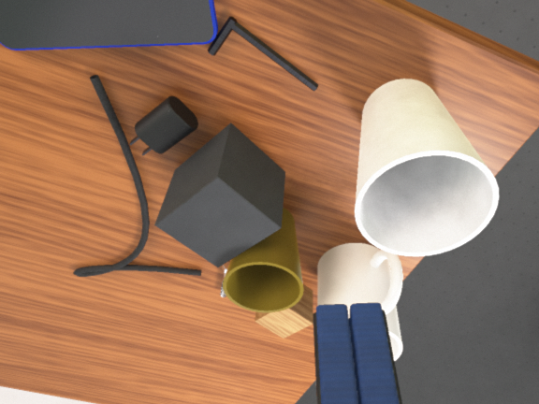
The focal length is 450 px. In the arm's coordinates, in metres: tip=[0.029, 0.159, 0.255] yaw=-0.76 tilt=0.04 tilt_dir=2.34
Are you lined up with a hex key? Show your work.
Hex key: at (261, 47)
Spot straight below the gripper: (328, 18)
Error right in the picture ≈ -0.048 m
Error up in the picture ≈ -0.016 m
Picture right, in the arm's axes = (cos(yaw), sin(yaw)) = (cos(-0.76), sin(-0.76)) = (0.725, -0.689)
Picture up, in the arm's axes = (-sin(yaw), cos(yaw)) = (0.689, 0.725)
Move = error right × picture right + error up × picture up = -0.048 × (0.725, -0.689) + (-0.016) × (0.689, 0.725) = (-0.046, 0.021) m
Goal = tip + move = (0.029, 0.159) + (-0.046, 0.021) = (-0.017, 0.180) m
Length of the move = √((-0.046)² + 0.021²) = 0.051 m
Lined up (within 0.02 m)? 0.051 ≥ 0.02, so no
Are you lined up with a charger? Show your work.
Charger: at (166, 125)
Spot straight below the gripper: (328, 18)
Error right in the picture ≈ -0.126 m
Error up in the picture ≈ -0.068 m
Picture right, in the arm's axes = (cos(yaw), sin(yaw)) = (cos(-0.76), sin(-0.76)) = (0.725, -0.689)
Picture up, in the arm's axes = (-sin(yaw), cos(yaw)) = (0.689, 0.725)
Move = error right × picture right + error up × picture up = -0.126 × (0.725, -0.689) + (-0.068) × (0.689, 0.725) = (-0.138, 0.038) m
Goal = tip + move = (0.029, 0.159) + (-0.138, 0.038) = (-0.109, 0.197) m
Length of the move = √((-0.138)² + 0.038²) = 0.143 m
Lined up (within 0.02 m)? 0.143 ≥ 0.02, so no
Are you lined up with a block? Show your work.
Block: at (290, 316)
Spot straight below the gripper: (328, 18)
Error right in the picture ≈ -0.041 m
Error up in the picture ≈ -0.287 m
Picture right, in the arm's axes = (cos(yaw), sin(yaw)) = (cos(-0.76), sin(-0.76)) = (0.725, -0.689)
Picture up, in the arm's axes = (-sin(yaw), cos(yaw)) = (0.689, 0.725)
Move = error right × picture right + error up × picture up = -0.041 × (0.725, -0.689) + (-0.287) × (0.689, 0.725) = (-0.227, -0.180) m
Goal = tip + move = (0.029, 0.159) + (-0.227, -0.180) = (-0.198, -0.021) m
Length of the move = √((-0.227)² + (-0.180)²) = 0.290 m
Lined up (within 0.02 m)? 0.290 ≥ 0.02, so no
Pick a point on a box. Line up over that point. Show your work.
Box: at (224, 198)
Spot straight below the gripper: (328, 18)
Error right in the picture ≈ -0.077 m
Error up in the picture ≈ -0.098 m
Picture right, in the arm's axes = (cos(yaw), sin(yaw)) = (cos(-0.76), sin(-0.76)) = (0.725, -0.689)
Picture up, in the arm's axes = (-sin(yaw), cos(yaw)) = (0.689, 0.725)
Move = error right × picture right + error up × picture up = -0.077 × (0.725, -0.689) + (-0.098) × (0.689, 0.725) = (-0.123, -0.018) m
Goal = tip + move = (0.029, 0.159) + (-0.123, -0.018) = (-0.094, 0.141) m
Length of the move = √((-0.123)² + (-0.018)²) = 0.124 m
Lined up already (within 0.02 m)? 0.124 ≥ 0.02, so no
